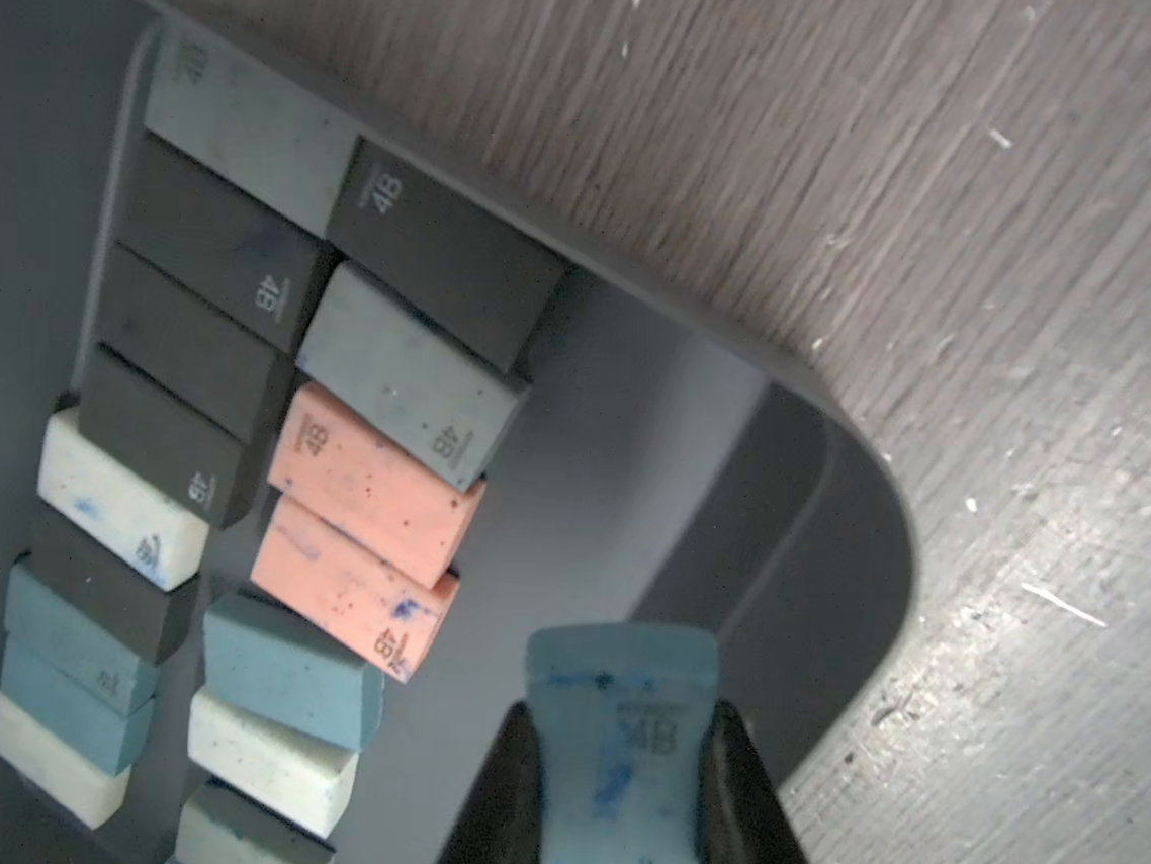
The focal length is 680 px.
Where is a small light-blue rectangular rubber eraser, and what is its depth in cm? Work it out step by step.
Position in the image: (283, 673)
Edge pixels: (204, 636), (382, 705)
Apparent span = √((382 - 204)² + (705 - 636)²) = 191 px
Actual span ≈ 4.9 cm
Depth = focal length × actual span / apparent span = 680 × 4.9 / 191 = 17.4 cm
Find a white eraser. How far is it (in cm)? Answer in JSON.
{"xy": [48, 761], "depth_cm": 20.6}
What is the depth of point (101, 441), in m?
0.17
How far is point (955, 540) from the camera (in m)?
0.13
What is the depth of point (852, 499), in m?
0.13
